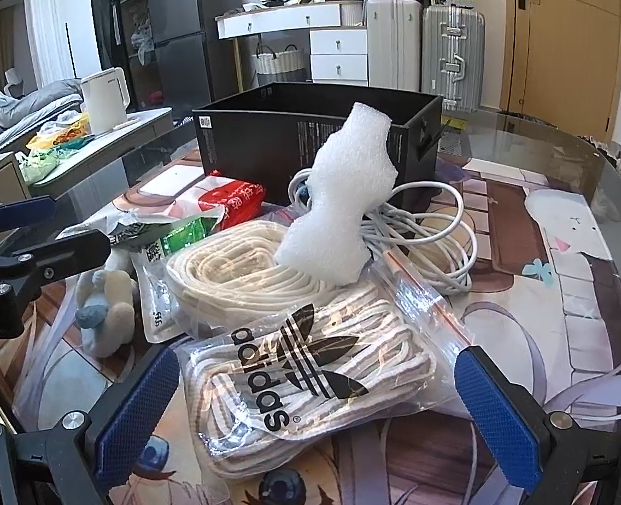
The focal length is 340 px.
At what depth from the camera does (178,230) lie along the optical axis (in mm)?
196

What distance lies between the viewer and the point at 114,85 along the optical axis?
91.7 centimetres

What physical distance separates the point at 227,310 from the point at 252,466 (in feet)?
0.211

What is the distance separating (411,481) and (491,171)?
29.4 cm

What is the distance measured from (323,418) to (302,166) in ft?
0.538

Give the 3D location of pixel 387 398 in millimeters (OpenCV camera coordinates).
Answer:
(27, 51, 109)

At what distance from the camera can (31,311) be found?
6.81 inches

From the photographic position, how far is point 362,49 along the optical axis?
1.644 metres

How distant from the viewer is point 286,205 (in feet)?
0.802

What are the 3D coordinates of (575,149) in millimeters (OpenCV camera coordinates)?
(406, -160, 377)

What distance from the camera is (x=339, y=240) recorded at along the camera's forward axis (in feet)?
0.476

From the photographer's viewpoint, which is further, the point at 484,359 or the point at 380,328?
the point at 380,328

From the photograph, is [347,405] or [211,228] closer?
[347,405]

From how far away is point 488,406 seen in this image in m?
0.077

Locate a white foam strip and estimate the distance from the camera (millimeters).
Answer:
(340, 201), 150 millimeters

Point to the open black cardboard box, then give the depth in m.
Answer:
(302, 135), 0.206 m

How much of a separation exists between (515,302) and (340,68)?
1942mm

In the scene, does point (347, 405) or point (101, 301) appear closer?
point (347, 405)

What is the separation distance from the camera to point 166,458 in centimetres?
10.7
